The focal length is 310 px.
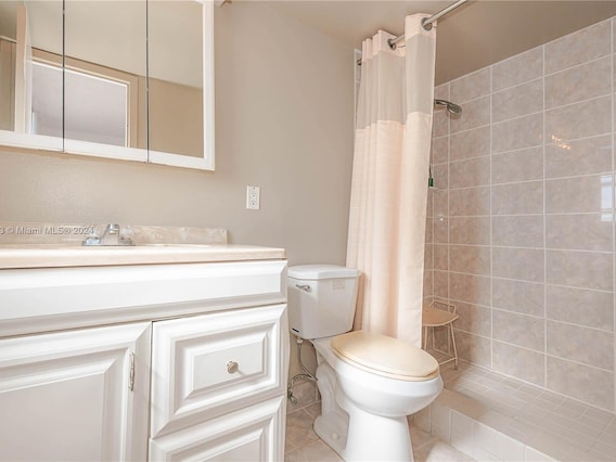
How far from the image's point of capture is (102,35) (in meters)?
1.16

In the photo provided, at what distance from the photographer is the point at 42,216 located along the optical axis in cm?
105

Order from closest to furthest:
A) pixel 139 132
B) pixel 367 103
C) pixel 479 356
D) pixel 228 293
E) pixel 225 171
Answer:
pixel 228 293, pixel 139 132, pixel 225 171, pixel 367 103, pixel 479 356

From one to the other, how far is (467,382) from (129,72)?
2379 mm

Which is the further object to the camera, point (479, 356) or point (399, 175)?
point (479, 356)

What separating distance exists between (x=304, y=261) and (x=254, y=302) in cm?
79

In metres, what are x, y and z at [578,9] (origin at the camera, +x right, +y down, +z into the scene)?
(1.36, -1.12, 1.60)

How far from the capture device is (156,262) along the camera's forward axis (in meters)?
0.75

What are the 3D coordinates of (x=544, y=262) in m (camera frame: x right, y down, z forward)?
(1.42, 0.19, 1.90)

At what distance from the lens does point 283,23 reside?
162 cm

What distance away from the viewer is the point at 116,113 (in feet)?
3.89

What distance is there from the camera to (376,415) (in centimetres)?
122

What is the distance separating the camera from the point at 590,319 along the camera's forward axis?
1.72 metres

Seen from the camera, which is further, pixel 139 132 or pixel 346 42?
pixel 346 42

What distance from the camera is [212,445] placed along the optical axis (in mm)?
837

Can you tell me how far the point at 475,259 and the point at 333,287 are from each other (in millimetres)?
1276

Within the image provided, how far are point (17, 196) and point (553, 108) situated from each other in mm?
2645

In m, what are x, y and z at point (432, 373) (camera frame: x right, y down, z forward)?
(0.44, 0.51, 1.12)

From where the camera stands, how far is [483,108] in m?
2.20

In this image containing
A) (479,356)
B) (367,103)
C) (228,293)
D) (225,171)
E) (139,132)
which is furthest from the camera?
(479,356)

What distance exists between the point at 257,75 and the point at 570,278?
2037mm

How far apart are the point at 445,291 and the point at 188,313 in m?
2.10

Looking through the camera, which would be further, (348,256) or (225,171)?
(348,256)
